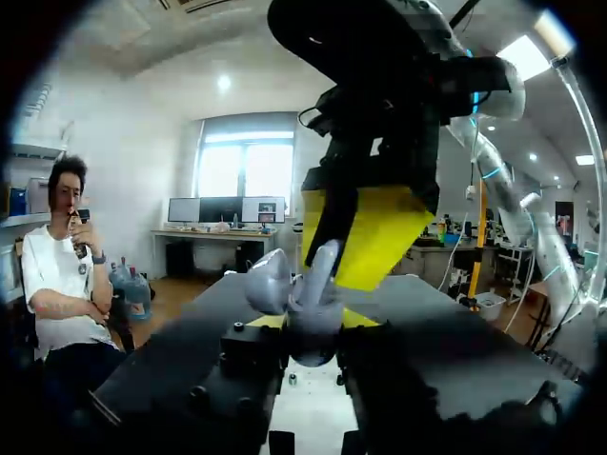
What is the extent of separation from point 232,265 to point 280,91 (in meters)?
2.530

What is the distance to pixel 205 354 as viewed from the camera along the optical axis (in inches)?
9.35

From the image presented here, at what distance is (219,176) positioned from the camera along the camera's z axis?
9.431 feet

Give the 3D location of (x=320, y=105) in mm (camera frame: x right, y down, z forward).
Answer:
(10, -81, 115)

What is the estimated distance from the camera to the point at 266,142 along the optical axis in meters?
2.846

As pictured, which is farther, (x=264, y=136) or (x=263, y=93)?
(x=264, y=136)

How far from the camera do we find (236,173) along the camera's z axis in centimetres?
287.4

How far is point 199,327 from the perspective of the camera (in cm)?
30.9

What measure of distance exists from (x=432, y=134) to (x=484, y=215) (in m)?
1.080

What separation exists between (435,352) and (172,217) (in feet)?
9.981

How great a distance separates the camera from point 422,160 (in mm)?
60

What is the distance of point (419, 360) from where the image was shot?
0.718 feet

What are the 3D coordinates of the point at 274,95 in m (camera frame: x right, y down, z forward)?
(-0.405, -1.789, 2.278)

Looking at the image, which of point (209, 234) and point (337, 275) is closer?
point (337, 275)

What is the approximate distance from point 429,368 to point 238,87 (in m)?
2.891

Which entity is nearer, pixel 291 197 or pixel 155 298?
pixel 155 298

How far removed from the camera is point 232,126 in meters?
2.799
